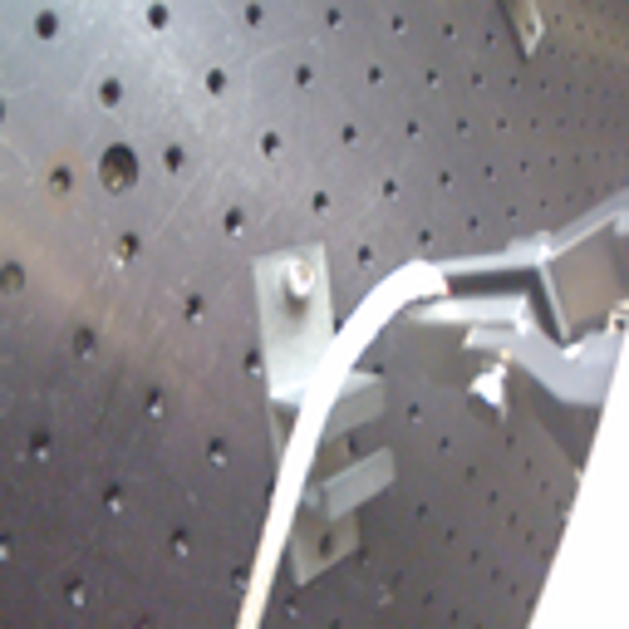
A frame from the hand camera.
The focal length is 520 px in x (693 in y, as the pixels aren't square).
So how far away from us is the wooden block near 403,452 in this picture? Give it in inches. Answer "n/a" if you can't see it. n/a
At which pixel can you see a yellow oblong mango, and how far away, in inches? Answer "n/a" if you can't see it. n/a
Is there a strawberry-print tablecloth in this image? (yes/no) no
